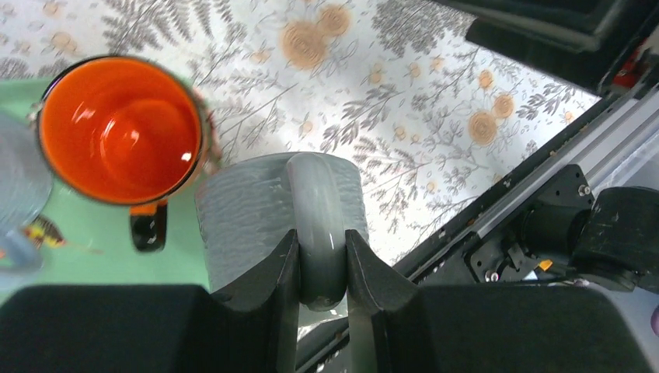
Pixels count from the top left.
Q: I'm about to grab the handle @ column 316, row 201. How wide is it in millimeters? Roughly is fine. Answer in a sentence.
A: I'd say 17 mm.
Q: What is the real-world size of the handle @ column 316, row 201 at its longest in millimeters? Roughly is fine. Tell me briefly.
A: Roughly 61 mm.
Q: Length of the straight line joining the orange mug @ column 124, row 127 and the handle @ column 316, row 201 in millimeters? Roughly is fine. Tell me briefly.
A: About 218 mm, straight-line.
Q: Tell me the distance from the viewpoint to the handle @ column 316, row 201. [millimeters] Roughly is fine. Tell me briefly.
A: About 125 mm.
